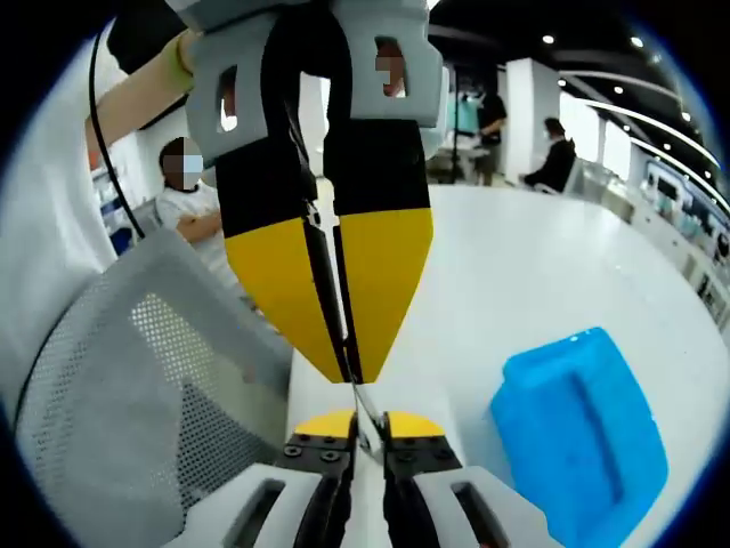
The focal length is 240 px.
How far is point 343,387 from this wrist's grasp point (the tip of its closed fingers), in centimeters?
6.5

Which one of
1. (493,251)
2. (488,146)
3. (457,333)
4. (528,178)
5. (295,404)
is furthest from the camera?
(488,146)

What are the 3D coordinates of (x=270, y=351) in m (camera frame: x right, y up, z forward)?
(-0.086, -0.052, 0.198)

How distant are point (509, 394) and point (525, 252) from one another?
0.942ft

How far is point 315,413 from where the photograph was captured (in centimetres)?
16.7

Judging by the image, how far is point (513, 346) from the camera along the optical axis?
200 millimetres

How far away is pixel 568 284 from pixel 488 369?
0.704 feet

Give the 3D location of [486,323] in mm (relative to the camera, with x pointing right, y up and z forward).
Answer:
(121, -32, 226)

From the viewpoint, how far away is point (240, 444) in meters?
0.145

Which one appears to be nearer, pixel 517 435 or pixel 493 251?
pixel 517 435

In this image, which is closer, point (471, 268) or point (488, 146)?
point (471, 268)

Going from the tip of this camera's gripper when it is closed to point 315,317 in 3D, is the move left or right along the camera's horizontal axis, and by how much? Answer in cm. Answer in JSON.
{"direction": "left", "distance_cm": 1.7}

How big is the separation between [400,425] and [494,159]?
2.394 metres

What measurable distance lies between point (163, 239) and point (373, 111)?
0.174m

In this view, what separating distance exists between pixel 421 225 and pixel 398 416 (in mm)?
83

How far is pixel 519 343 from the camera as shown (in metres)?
0.201

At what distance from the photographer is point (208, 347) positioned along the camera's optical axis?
6.06 inches

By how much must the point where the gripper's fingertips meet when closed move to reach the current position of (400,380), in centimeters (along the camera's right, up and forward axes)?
(2.3, -1.0, 6.1)

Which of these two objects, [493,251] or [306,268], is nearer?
[306,268]

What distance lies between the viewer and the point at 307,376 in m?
0.194

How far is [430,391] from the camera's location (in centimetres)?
17.6

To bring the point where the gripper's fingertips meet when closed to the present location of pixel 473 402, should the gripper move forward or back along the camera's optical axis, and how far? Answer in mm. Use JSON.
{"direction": "forward", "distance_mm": 38}

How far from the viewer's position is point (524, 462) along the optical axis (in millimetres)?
101

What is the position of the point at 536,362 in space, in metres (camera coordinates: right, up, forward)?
(0.117, -0.049, 0.133)

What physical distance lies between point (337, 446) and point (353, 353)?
35mm

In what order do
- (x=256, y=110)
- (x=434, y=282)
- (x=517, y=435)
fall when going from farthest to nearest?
1. (x=434, y=282)
2. (x=517, y=435)
3. (x=256, y=110)

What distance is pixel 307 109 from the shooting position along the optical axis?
277.8 centimetres
